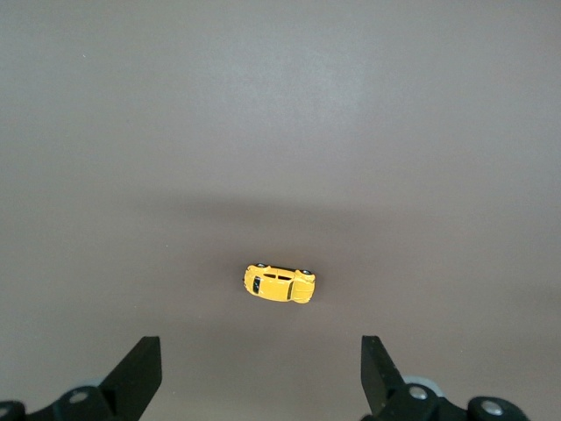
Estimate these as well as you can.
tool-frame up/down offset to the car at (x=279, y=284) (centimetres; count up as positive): -6.7
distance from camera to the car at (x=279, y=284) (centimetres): 48.7
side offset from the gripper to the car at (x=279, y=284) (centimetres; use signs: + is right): +0.4
